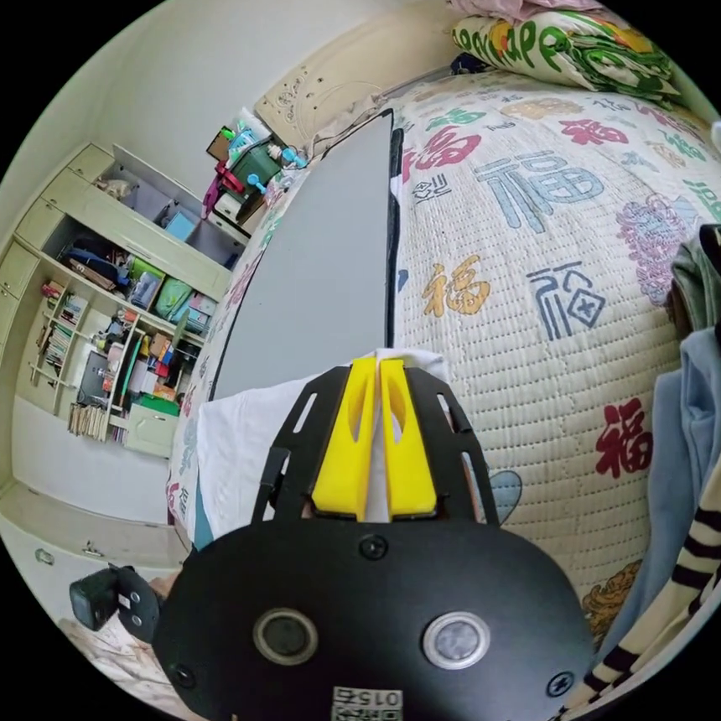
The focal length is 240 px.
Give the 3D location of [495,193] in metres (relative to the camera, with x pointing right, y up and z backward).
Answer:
(0.232, 0.297, -0.313)

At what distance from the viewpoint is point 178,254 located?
278.1cm

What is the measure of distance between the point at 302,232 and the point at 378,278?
0.513m

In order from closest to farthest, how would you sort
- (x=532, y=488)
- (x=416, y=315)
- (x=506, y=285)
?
(x=532, y=488) → (x=506, y=285) → (x=416, y=315)

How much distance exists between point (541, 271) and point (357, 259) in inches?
12.78

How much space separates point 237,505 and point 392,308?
51.1 cm

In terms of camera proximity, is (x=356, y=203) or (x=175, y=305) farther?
(x=175, y=305)

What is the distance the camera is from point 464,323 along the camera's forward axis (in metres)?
0.277

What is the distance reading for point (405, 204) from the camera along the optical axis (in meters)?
0.443

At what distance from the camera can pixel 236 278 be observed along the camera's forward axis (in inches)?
48.89

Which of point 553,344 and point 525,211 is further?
point 525,211

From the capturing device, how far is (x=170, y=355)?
2.748 meters

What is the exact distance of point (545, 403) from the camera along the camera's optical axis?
19.2cm

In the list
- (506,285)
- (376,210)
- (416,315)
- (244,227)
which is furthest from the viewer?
(244,227)

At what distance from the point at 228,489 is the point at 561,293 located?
2.333ft

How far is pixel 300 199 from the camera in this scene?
3.312 ft

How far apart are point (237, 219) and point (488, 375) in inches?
126.49

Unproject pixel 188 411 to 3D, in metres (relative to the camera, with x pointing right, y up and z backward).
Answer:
(-0.848, -0.242, -0.968)

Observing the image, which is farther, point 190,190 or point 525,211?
point 190,190

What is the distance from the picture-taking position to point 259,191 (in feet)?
7.196

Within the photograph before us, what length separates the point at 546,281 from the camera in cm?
22.4

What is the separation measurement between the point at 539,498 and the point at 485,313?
0.716ft

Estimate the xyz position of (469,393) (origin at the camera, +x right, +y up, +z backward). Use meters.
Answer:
(0.123, -0.037, -0.246)
